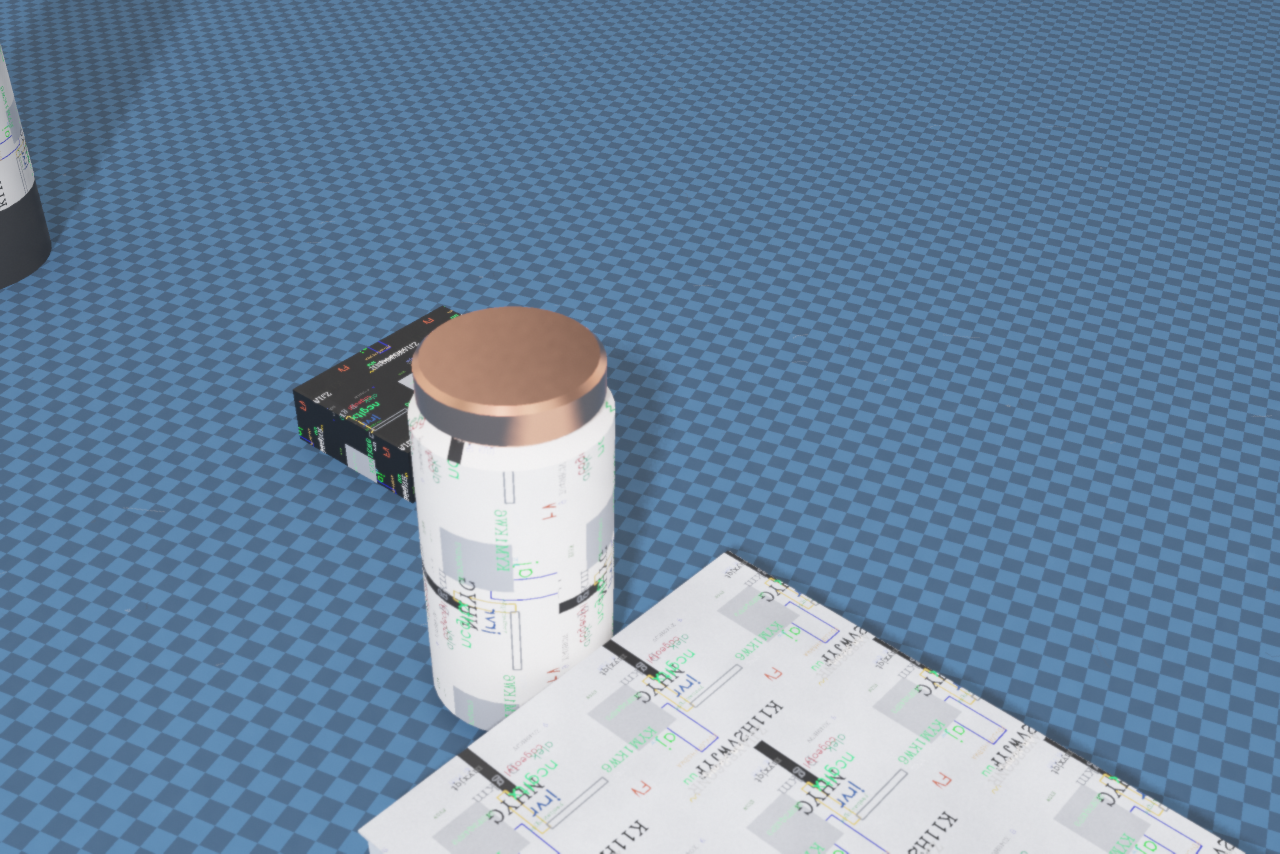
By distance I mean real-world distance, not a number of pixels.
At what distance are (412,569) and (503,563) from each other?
0.427ft

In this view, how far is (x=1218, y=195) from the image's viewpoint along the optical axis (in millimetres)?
828

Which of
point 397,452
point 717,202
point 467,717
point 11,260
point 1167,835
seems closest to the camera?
point 1167,835

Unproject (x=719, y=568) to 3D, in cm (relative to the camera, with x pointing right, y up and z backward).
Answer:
(2.8, -5.1, -50.5)

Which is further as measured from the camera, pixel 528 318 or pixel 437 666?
pixel 437 666

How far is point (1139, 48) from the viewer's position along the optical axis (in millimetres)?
1017

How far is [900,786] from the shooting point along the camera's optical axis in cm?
42.7

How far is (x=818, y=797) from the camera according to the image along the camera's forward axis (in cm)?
42.3

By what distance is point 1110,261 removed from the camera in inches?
30.00

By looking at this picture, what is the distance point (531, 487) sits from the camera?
1.363 feet

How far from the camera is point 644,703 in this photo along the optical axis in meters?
0.452

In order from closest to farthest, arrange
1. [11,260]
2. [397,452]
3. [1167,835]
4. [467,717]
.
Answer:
[1167,835] < [467,717] < [397,452] < [11,260]

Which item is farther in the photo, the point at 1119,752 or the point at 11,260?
the point at 11,260

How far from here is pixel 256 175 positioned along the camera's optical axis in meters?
0.826

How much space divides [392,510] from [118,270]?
0.842 feet

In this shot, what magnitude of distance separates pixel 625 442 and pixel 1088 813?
0.268 metres

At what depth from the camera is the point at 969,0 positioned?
109.2 cm

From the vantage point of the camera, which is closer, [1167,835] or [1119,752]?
[1167,835]

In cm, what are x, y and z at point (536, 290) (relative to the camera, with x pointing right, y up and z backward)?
(-5.3, 7.0, -72.6)

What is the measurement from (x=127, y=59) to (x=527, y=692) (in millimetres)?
680

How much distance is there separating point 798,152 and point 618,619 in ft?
1.394

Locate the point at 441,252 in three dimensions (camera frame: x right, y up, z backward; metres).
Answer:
(-0.106, 0.094, -0.756)

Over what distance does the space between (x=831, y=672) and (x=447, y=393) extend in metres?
0.160
